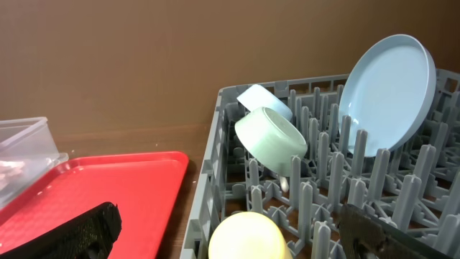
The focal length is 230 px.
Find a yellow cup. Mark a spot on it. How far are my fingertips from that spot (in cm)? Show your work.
Where the fingertips would meet: pixel (227, 214), depth ~ 9.5 cm
Yellow cup: pixel (246, 238), depth ~ 17.7 cm
Ahead = object depth - fingertip depth = 17.7 - 9.5 = 8.2 cm
Right of the fingertips ~ 1.5 cm
Down from the fingertips ~ 4.9 cm
Straight-line distance = sqrt(ahead**2 + right**2 + down**2) = sqrt(8.2**2 + 1.5**2 + 4.9**2) = 9.7 cm
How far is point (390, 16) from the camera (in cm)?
50.2
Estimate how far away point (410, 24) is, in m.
0.51
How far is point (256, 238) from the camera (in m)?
0.18
